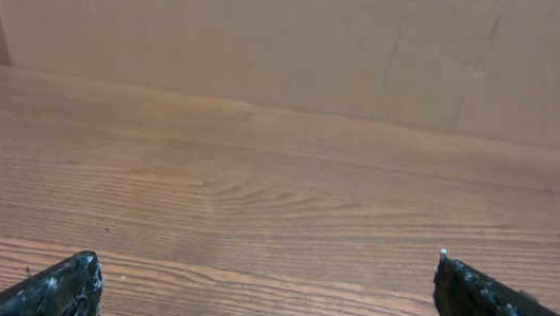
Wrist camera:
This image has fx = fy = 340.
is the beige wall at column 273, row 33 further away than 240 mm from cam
yep
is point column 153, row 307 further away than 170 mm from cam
yep
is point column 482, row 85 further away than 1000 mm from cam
nope
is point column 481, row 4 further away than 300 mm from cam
yep
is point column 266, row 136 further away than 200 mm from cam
yep
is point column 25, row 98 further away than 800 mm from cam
nope
